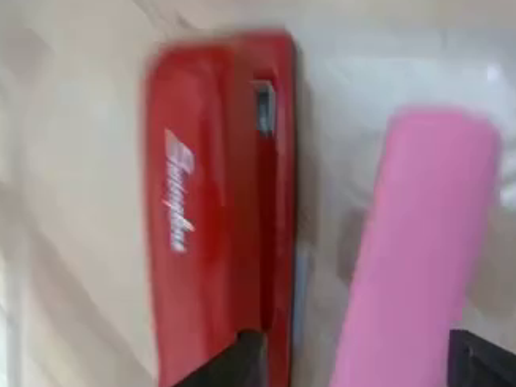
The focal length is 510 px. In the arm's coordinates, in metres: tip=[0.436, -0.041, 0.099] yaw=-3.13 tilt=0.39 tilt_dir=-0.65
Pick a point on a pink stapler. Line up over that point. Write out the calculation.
Pink stapler: at (405, 310)
Spot straight below the gripper: (387, 327)
Gap right in the image ≈ 0.005 m
Gap up in the image ≈ 0.005 m
Image right, in the arm's axes = (cos(yaw), sin(yaw)) = (cos(-3.13), sin(-3.13)) = (-1.000, -0.012)
Image up, in the arm's axes = (-sin(yaw), cos(yaw)) = (0.012, -1.000)
Move = gap right × image right + gap up × image up = 0.005 × (-1.000, -0.012) + 0.005 × (0.012, -1.000) = (-0.005, -0.005) m
Goal = tip + move = (0.436, -0.041) + (-0.005, -0.005) = (0.431, -0.046) m
Distance to move = √((-0.005)² + (-0.005)²) = 0.007 m
Lined up already (within 0.02 m)? 0.007 < 0.02, so yes
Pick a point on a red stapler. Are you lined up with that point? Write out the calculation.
Red stapler: at (219, 249)
Spot straight below the gripper: (387, 327)
Gap right in the image ≈ -0.057 m
Gap up in the image ≈ 0.020 m
Image right, in the arm's axes = (cos(yaw), sin(yaw)) = (cos(-3.13), sin(-3.13)) = (-1.000, -0.012)
Image up, in the arm's axes = (-sin(yaw), cos(yaw)) = (0.012, -1.000)
Move = gap right × image right + gap up × image up = -0.057 × (-1.000, -0.012) + 0.020 × (0.012, -1.000) = (0.057, -0.019) m
Goal = tip + move = (0.436, -0.041) + (0.057, -0.019) = (0.493, -0.060) m
Distance to move = √(0.057² + (-0.019)²) = 0.060 m
Lined up (within 0.02 m)? 0.060 ≥ 0.02, so no
